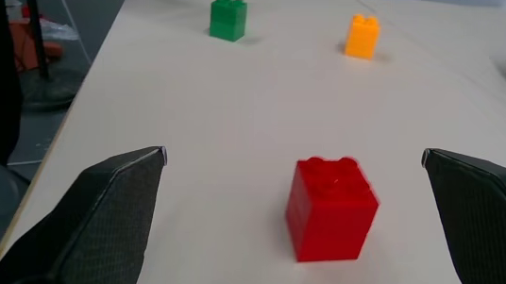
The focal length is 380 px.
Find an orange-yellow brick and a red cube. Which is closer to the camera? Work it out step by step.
Orange-yellow brick: at (364, 31), depth ≈ 40.7 cm
Red cube: at (332, 203), depth ≈ 16.1 cm
Depths: 16.1 < 40.7
Closer to the camera: red cube
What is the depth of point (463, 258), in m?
0.081
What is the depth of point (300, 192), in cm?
17.5
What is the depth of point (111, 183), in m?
0.071
